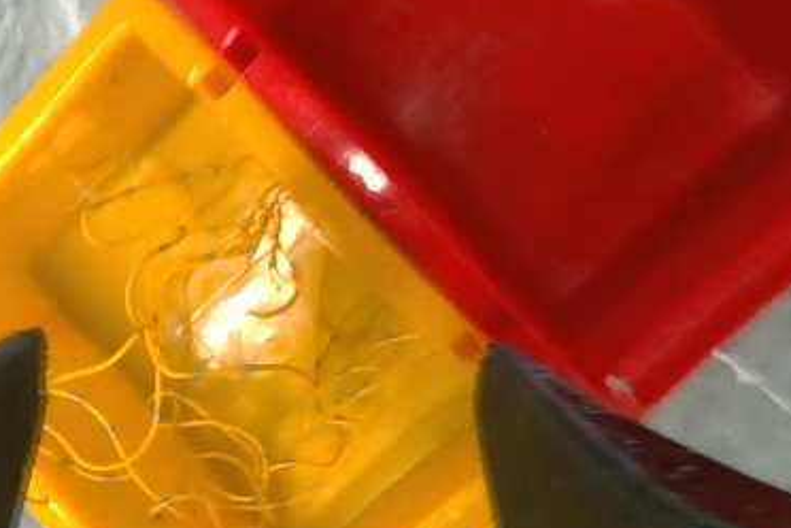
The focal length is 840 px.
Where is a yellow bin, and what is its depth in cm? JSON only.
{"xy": [260, 477], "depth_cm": 28.7}
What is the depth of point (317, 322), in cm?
28.1
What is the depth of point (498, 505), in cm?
13.5
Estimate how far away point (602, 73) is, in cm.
25.9
